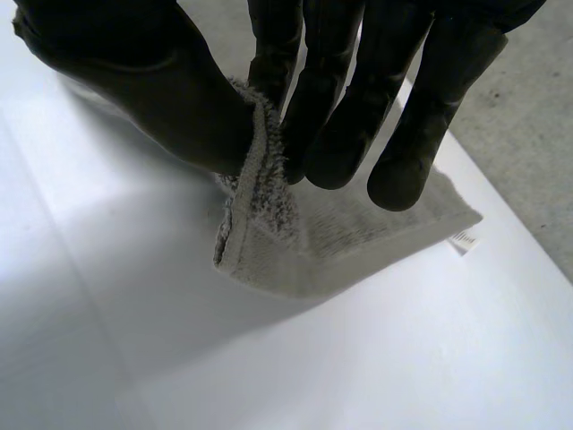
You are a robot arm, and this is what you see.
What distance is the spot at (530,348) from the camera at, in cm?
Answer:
Approximately 32.4 cm
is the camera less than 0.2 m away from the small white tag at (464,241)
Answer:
No
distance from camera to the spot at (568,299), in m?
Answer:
Approximately 0.451 m
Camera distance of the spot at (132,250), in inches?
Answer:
Approximately 6.4 in
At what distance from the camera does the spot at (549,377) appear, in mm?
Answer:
Approximately 315 mm
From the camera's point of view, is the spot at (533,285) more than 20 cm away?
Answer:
Yes
